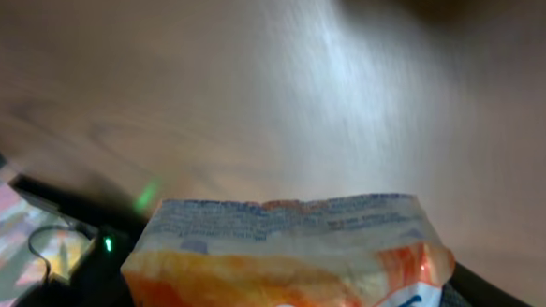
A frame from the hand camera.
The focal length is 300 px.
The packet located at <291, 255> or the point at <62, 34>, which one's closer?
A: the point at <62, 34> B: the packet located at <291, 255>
B
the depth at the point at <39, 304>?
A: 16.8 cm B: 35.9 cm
B
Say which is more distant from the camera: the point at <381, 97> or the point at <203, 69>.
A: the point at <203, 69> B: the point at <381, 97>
A
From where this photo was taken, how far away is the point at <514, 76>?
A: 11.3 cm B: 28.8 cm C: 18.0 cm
A
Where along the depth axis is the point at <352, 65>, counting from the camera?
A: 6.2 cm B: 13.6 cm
B
